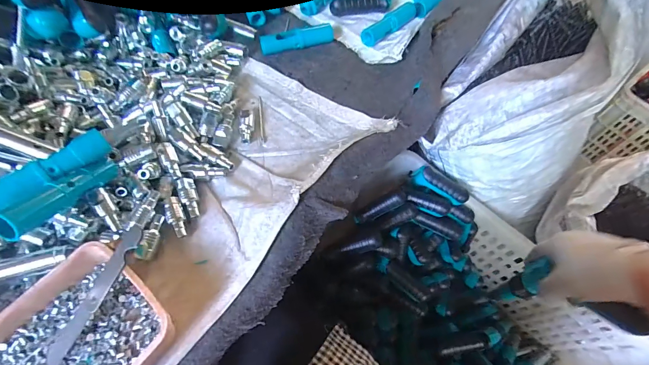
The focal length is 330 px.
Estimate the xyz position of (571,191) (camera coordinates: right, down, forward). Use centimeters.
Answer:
(54.0, 1.9, 72.5)

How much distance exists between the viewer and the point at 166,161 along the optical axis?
412 mm

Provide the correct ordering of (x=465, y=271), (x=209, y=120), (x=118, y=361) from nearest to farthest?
(x=118, y=361), (x=209, y=120), (x=465, y=271)

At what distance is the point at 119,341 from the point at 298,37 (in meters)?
0.490

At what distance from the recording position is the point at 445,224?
702 millimetres

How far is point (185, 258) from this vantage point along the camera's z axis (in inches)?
15.07

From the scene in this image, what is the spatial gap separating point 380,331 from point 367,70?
47.7cm

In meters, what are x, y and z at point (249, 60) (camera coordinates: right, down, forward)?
(-0.123, -0.200, 0.546)

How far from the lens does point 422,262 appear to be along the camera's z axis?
0.686 m

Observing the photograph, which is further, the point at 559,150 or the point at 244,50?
the point at 559,150

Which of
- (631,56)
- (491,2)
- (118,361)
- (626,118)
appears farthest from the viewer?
(626,118)

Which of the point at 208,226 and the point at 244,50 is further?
the point at 244,50

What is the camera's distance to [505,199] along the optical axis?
71.3 cm

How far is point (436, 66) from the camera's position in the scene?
1.736 ft

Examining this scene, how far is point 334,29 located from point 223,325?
50.7 centimetres

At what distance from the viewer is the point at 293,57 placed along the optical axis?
55.9 centimetres

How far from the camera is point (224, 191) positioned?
421 millimetres

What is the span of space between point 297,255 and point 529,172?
53.2 cm

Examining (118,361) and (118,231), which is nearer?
(118,361)

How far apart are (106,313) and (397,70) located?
0.512 metres

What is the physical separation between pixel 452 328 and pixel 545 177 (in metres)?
0.376

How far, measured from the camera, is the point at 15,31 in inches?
17.20

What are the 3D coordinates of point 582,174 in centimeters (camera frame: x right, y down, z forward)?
(58.3, -1.8, 75.1)
